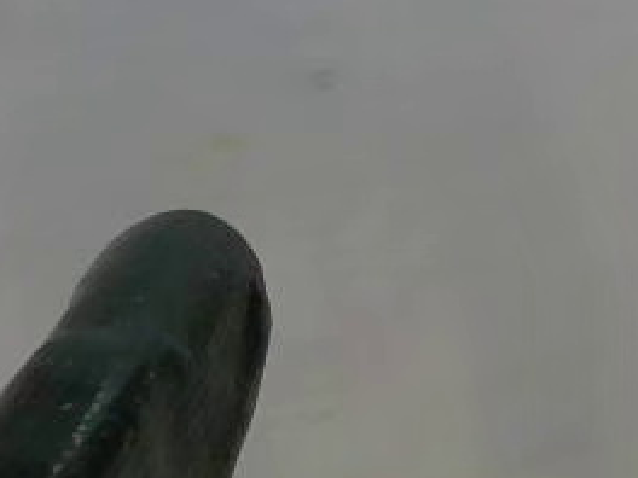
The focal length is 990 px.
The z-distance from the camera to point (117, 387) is 7.3cm.
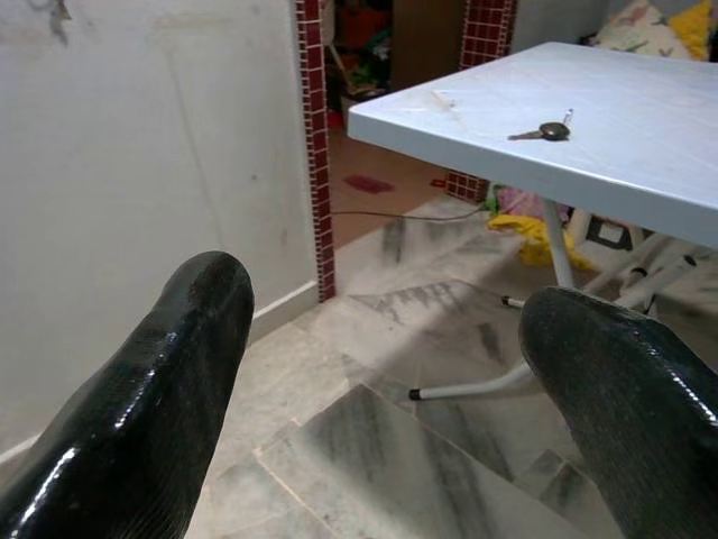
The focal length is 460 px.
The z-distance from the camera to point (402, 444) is 102.9cm.
